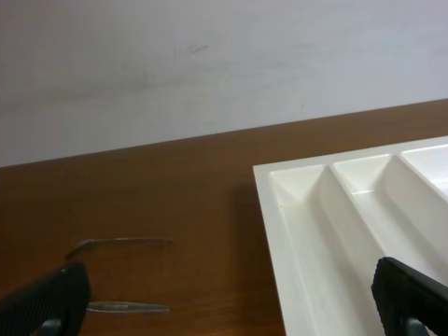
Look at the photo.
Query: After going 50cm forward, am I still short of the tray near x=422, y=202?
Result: no
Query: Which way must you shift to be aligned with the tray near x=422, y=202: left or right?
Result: Right, that's it.
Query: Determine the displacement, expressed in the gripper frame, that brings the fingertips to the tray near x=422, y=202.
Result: Shift 20.8cm to the right, 10.7cm down and 21.2cm forward.
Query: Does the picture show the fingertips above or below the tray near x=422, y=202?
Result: In the picture, the fingertips are below the tray near x=422, y=202.
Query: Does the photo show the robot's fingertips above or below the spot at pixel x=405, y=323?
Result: The robot's fingertips appear above the spot at pixel x=405, y=323 in the photo.
